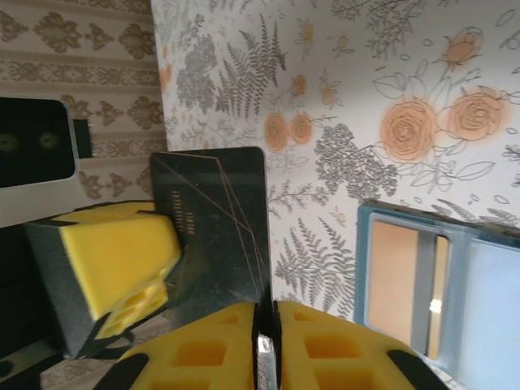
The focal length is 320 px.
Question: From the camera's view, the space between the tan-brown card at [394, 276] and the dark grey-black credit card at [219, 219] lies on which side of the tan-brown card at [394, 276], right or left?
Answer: left

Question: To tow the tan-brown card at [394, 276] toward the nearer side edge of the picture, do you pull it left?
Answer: no

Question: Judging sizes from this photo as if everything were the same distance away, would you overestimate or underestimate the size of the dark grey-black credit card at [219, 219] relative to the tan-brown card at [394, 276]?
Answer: overestimate

